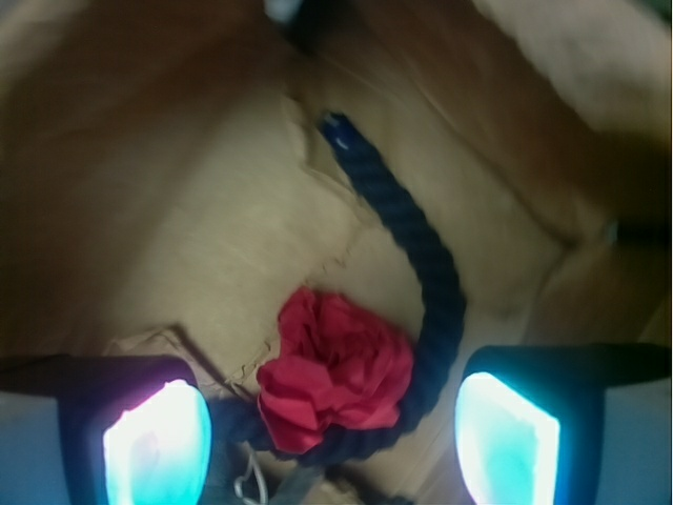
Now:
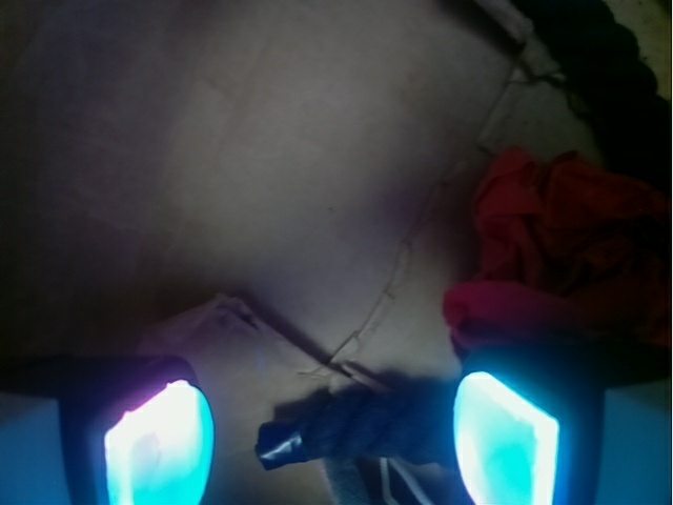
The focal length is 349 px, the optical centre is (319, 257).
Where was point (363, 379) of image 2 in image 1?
[242, 395]
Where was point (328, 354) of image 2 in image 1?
[224, 376]
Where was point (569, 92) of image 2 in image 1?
[390, 235]
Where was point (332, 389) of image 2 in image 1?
[220, 398]
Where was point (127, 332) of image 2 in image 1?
[103, 341]
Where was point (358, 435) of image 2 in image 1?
[222, 424]
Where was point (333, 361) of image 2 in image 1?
[226, 382]
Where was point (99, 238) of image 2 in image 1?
[100, 281]
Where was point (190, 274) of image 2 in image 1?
[149, 311]
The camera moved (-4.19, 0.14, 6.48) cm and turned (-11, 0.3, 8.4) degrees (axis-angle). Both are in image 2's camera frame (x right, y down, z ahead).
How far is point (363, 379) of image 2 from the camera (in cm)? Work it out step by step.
Match in image 1: (242, 395)
Lens distortion: small
Without the rotation = (242, 395) rotated by (11, -0.3, -8.4) degrees = (260, 332)
Shift in x = 260 - 363 = -103 px
Pixels from centre = 260 - 319 = -59 px
Depth = (focal length × move right - pixels from centre × move ahead) / shift = (349 × (-4.19) - (-59) × 6.48) / (-103) = (-1462.31 - (-382.32)) / (-103) = -1079.99 / (-103) = 10.5 cm
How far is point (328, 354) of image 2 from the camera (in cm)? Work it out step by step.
Match in image 1: (224, 376)
Lens distortion: small
Without the rotation = (224, 376) rotated by (11, -0.3, -8.4) degrees = (239, 317)
Shift in x = 239 - 328 = -89 px
Pixels from centre = 239 - 319 = -80 px
Depth = (focal length × move right - pixels from centre × move ahead) / shift = (349 × (-4.19) - (-80) × 6.48) / (-89) = (-1462.31 - (-518.4)) / (-89) = -943.91 / (-89) = 10.6 cm
